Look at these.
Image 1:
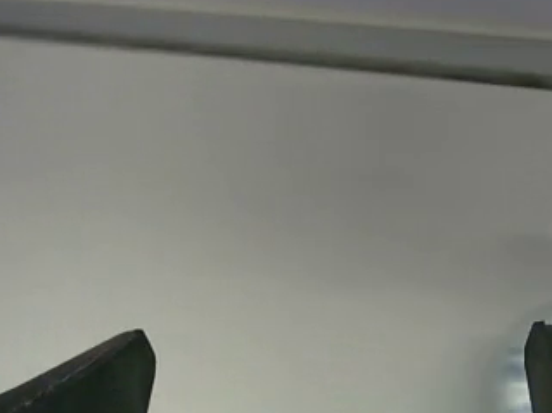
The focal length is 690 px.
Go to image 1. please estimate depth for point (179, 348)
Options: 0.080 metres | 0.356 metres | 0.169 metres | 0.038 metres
0.356 metres

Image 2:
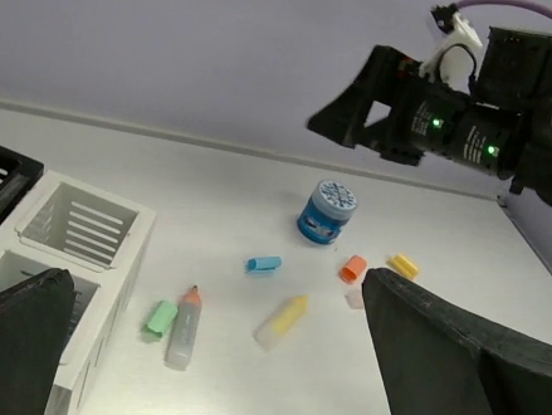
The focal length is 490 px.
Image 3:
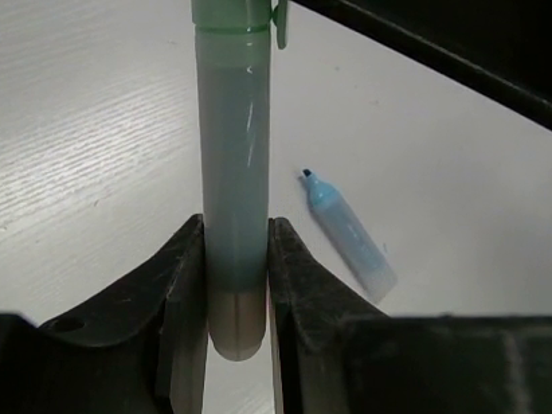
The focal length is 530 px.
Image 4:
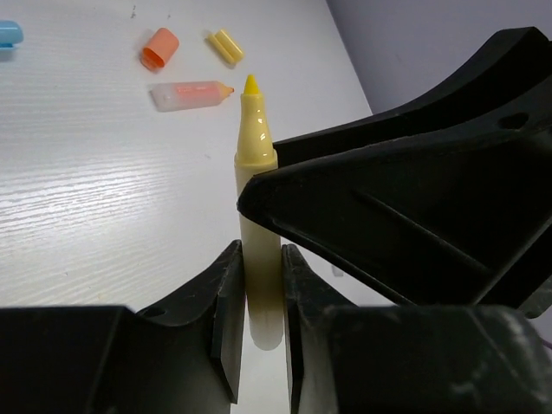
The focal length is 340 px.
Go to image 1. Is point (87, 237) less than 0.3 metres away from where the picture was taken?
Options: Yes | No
No

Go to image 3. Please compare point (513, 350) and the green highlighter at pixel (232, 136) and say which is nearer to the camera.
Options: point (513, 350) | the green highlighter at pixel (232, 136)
point (513, 350)

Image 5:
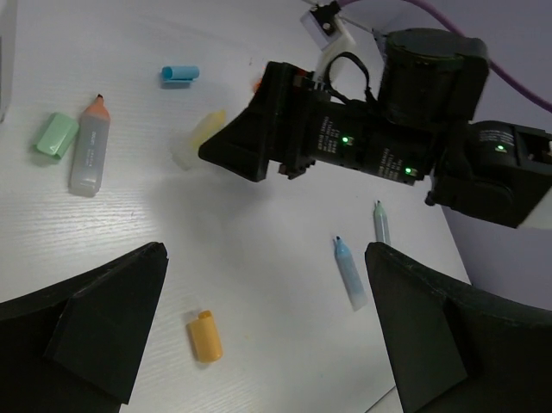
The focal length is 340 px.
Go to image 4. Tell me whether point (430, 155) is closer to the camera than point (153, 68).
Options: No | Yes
Yes

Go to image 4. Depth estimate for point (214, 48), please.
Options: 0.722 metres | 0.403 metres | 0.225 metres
0.403 metres

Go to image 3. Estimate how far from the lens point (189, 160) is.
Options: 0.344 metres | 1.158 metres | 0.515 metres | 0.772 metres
0.344 metres

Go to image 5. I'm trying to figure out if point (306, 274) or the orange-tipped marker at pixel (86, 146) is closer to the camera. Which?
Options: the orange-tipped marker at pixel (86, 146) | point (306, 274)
the orange-tipped marker at pixel (86, 146)

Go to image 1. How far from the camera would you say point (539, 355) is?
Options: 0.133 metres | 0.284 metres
0.133 metres

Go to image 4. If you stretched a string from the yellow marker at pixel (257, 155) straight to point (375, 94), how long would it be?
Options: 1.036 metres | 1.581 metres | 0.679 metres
0.679 metres

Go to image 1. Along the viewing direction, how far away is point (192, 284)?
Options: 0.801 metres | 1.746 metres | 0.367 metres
0.367 metres

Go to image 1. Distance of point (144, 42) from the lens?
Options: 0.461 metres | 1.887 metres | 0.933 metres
0.461 metres

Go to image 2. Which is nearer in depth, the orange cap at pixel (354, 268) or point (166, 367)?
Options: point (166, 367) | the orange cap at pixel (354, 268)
point (166, 367)

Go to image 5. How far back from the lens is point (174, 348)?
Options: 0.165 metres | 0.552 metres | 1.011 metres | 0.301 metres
0.301 metres

